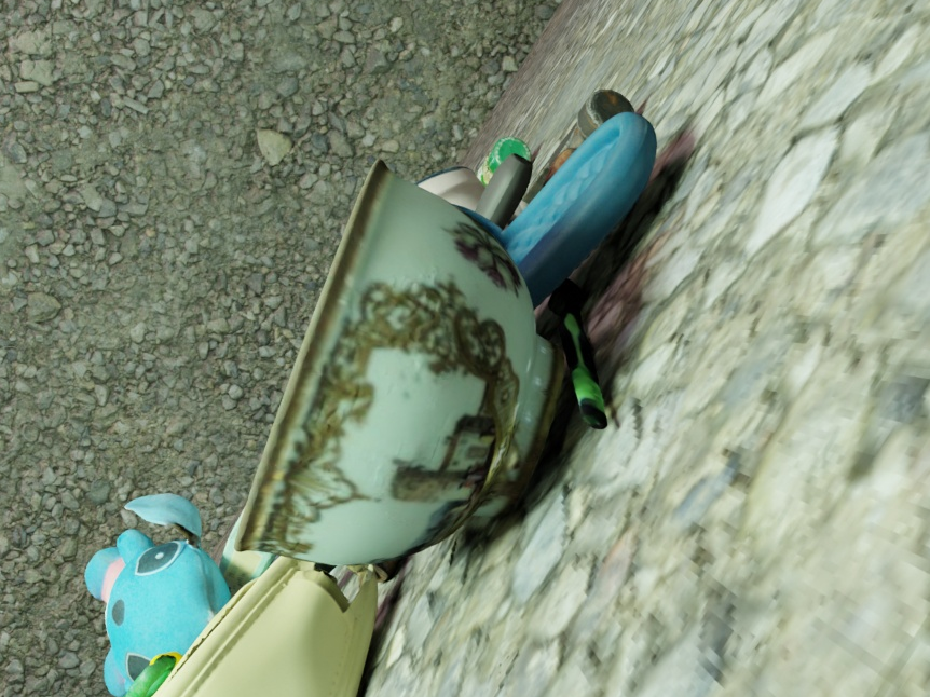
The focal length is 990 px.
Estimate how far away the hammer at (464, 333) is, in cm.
58.8
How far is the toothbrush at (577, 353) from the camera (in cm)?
41.1
